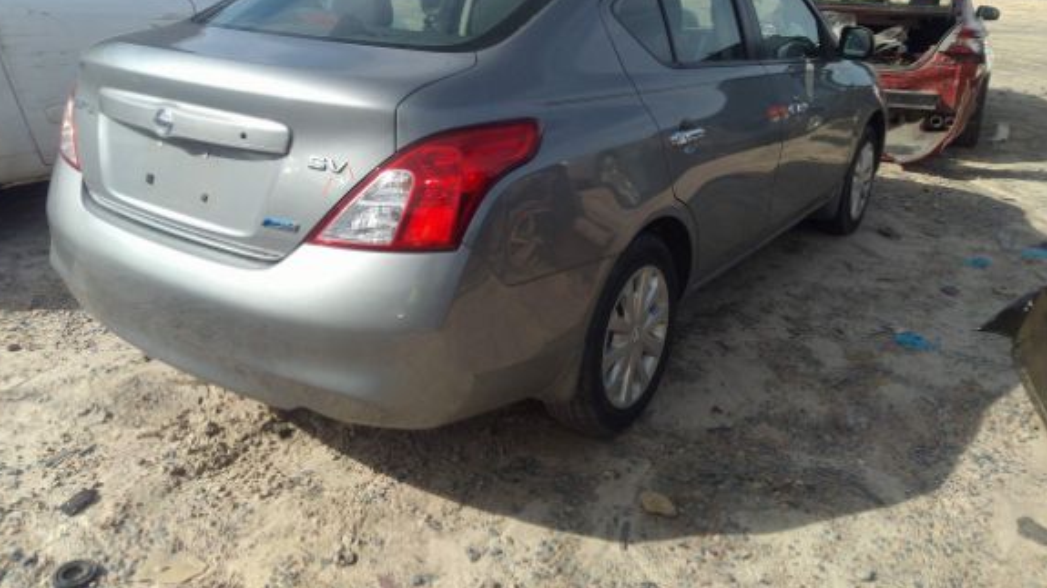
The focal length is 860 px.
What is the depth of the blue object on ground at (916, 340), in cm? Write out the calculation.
Edges: (894, 337), (934, 344)
Physical size ≈ 17.9 cm
Size in pixels = sqrt((934 - 894)^2 + (344 - 337)^2) = 41 px
Depth = focal length * physical size / size in pixels = 860 * 17.9 / 41 = 375.5 cm
